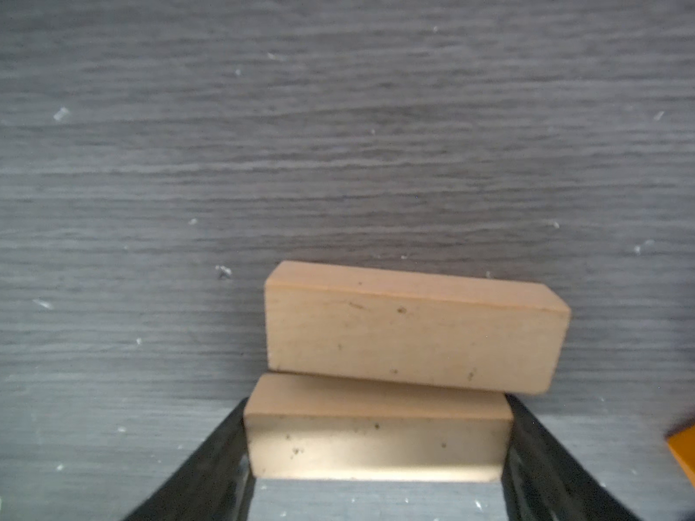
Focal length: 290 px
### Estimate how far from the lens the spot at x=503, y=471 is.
Around 78 millimetres.

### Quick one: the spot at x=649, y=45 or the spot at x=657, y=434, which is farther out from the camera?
It's the spot at x=657, y=434.

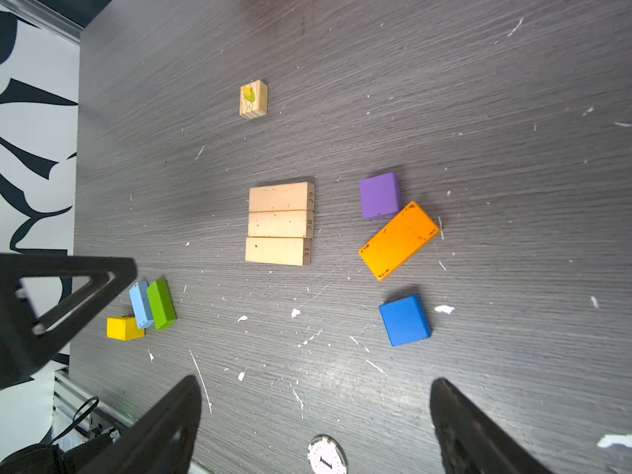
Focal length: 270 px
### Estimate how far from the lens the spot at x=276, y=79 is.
Around 297 millimetres.

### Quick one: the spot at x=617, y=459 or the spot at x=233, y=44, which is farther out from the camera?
It's the spot at x=233, y=44.

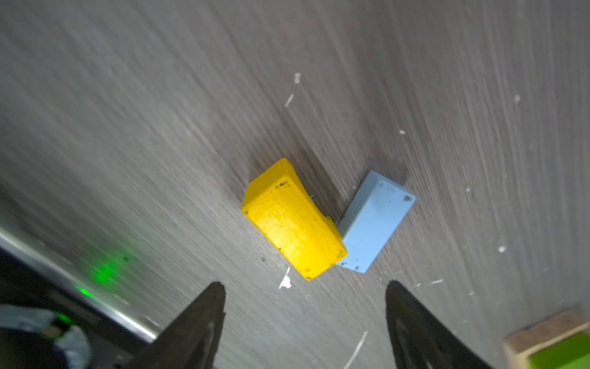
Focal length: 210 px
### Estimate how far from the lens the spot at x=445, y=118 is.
Around 124 millimetres.

